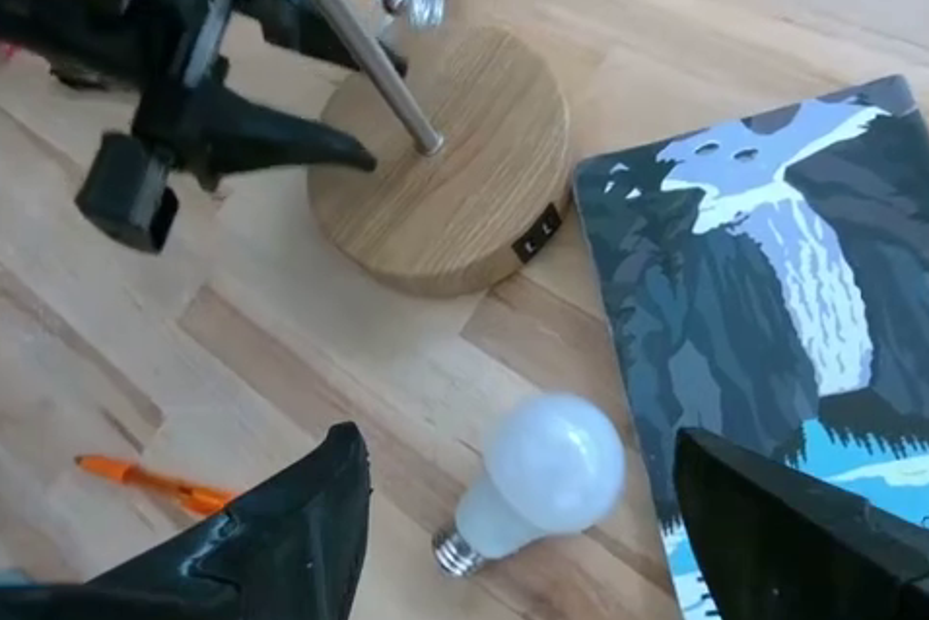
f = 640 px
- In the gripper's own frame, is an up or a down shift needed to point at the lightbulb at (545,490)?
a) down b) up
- a) down
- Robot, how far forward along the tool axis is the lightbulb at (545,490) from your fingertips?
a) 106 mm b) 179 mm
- a) 106 mm
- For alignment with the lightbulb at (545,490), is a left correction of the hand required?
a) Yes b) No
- b) No
